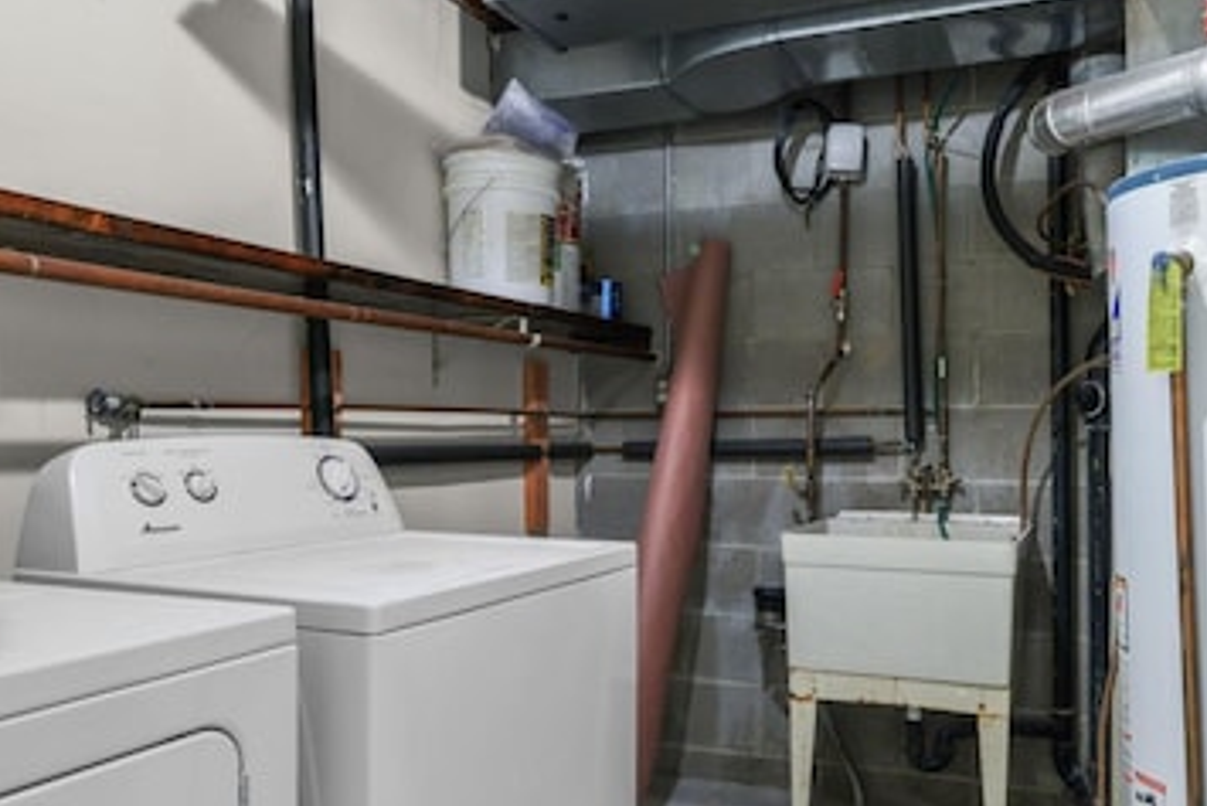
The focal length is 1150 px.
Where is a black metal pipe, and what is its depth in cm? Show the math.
Location: (1065, 511)
Opposite edges: (1059, 158), (1086, 804)
Apparent size = √((1086 − 1059)² + (804 − 158)²) = 647 px
Physical size ≈ 152.5 cm
Distance = focal length × physical size / apparent size = 1150 × 152.5 / 647 = 271.1 cm
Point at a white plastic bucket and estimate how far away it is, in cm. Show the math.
Location: (501, 219)
Opposite edges: (491, 144), (515, 300)
Apparent size = √((515 − 491)² + (300 − 144)²) = 158 px
Physical size ≈ 35.3 cm
Distance = focal length × physical size / apparent size = 1150 × 35.3 / 158 = 256.9 cm
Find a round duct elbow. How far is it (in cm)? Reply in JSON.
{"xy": [1161, 100], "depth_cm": 182.3}
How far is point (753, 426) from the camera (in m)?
3.022
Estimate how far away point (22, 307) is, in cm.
175.8
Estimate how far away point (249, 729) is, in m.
1.254
